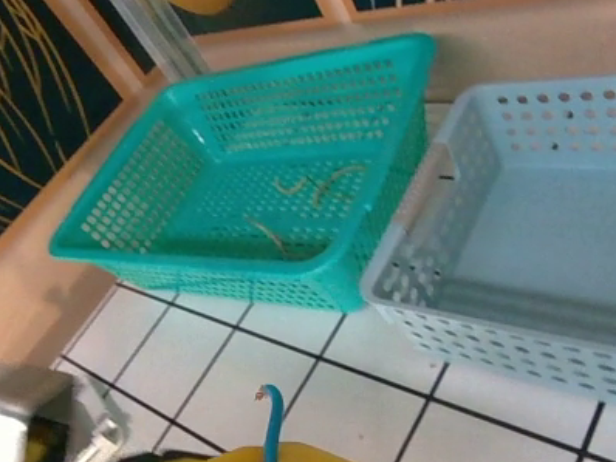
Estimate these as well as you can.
What's the depth of the spot at pixel column 152, row 311 in this frame? Use inches.
About 24.6 inches.

Range to the spot at pixel column 130, row 166? Use inches.
About 26.4 inches.

How far does the camera sit from the spot at pixel column 203, row 108? Use inches.
About 27.9 inches.

What's nearer the camera in this picture, the spot at pixel column 214, row 383 or the spot at pixel column 308, row 439?
The spot at pixel column 308, row 439.

Identify the one closer to the camera: the spot at pixel column 465, row 428 or the spot at pixel column 263, row 169.
The spot at pixel column 465, row 428.

Straight-line distance, the spot at pixel column 214, row 383 to the spot at pixel column 152, row 311? Use inches.
About 5.5 inches.

